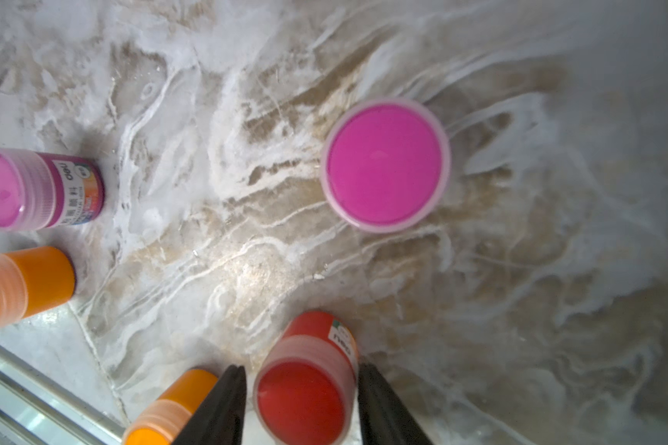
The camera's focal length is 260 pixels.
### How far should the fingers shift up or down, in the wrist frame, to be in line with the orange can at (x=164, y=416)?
24 millimetres down

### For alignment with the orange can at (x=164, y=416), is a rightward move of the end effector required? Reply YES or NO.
NO

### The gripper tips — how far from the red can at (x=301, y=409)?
about 14 millimetres

